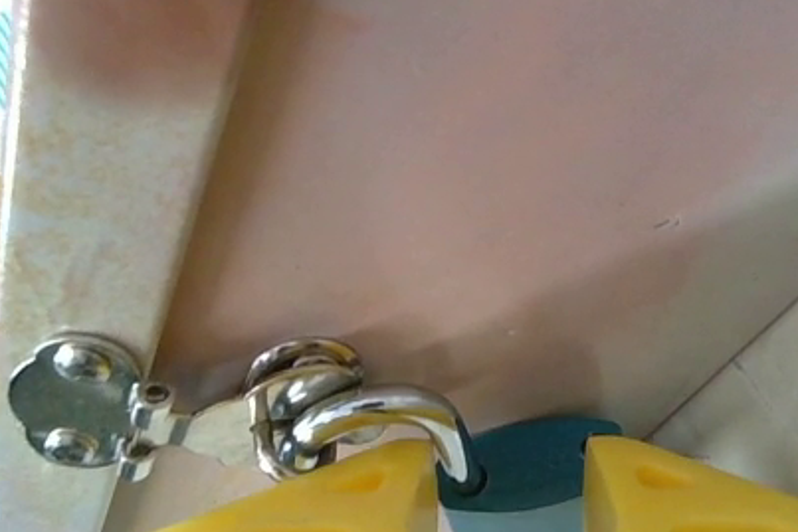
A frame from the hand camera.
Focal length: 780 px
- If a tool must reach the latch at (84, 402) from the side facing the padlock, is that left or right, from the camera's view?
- right
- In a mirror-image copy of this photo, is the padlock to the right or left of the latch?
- left
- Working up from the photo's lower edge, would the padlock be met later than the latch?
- no
